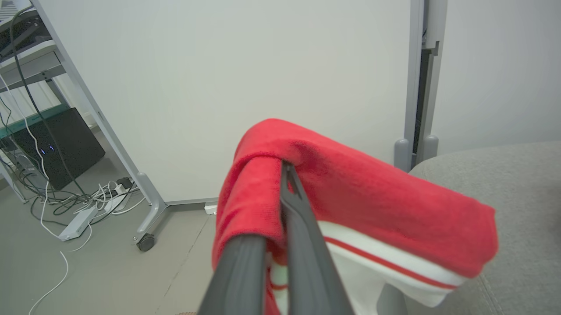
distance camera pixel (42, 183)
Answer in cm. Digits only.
140.2

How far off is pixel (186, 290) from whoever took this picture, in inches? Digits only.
25.2

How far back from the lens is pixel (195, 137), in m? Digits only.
0.730

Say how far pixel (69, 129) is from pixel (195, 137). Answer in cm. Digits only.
161.0

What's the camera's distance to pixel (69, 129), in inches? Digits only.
63.1

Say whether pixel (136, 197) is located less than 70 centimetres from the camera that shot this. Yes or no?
No.

